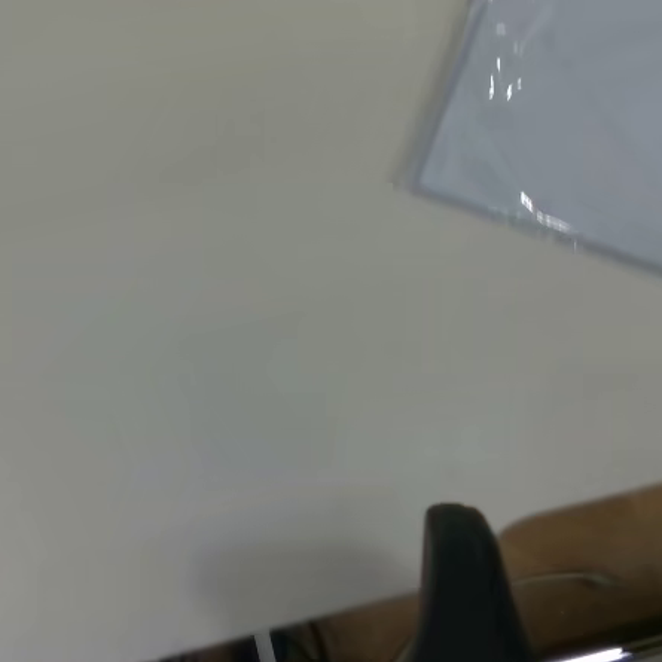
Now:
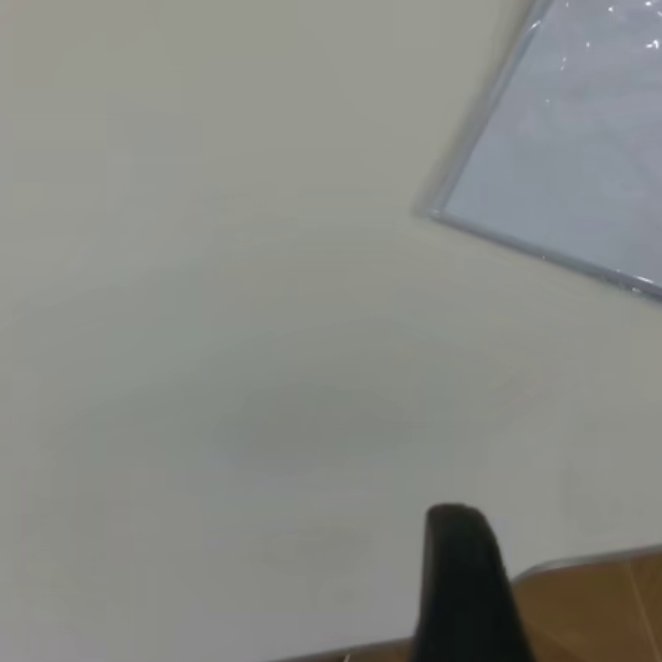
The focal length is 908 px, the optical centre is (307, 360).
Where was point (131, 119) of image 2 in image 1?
[96, 103]
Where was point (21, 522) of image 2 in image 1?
[63, 529]
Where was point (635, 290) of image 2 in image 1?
[602, 254]
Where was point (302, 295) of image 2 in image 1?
[290, 285]
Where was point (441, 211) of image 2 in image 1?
[414, 183]
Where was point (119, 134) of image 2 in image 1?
[87, 121]
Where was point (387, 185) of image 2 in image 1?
[361, 159]
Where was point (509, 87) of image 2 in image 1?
[476, 36]
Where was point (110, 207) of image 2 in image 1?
[91, 205]
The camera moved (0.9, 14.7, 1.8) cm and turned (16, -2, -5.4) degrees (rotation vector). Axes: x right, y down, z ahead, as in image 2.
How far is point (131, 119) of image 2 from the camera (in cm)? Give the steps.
In image 1: (96, 103)
Lens distortion: small
With the camera's turn undone = (96, 103) rotated by (-16, 2, 5.4) degrees = (149, 347)
Shift in y = 347 - 119 = 228 px
Pixels from centre = 347 - 360 = -13 px
Depth = (focal length * move down - pixels from centre * move ahead) / shift = (908 * 14.7 - (-13) * 1.8) / 228 = (13347.6 - (-23.4)) / 228 = 13371 / 228 = 58.6 cm
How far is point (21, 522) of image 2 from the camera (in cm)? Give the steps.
In image 1: (63, 529)
Lens distortion: small
With the camera's turn undone = (63, 529) rotated by (-16, 2, 5.4) degrees = (47, 784)
Shift in y = 784 - 522 = 262 px
Pixels from centre = 784 - 360 = 424 px
Depth = (focal length * move down - pixels from centre * move ahead) / shift = (908 * 14.7 - 424 * 1.8) / 262 = (13347.6 - 763.2) / 262 = 12584.4 / 262 = 48.0 cm
